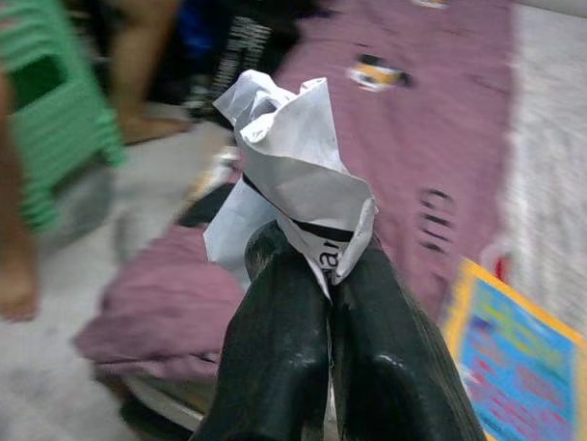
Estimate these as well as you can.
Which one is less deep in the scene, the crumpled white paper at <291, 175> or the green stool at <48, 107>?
the crumpled white paper
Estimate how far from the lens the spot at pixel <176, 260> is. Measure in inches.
around 16.1 inches
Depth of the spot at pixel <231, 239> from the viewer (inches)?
around 4.1 inches
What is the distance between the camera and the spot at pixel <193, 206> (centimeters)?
around 49.1 centimeters
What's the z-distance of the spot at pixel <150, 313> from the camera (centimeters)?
around 37.3 centimeters
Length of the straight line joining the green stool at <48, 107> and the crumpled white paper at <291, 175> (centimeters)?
around 94.9 centimeters
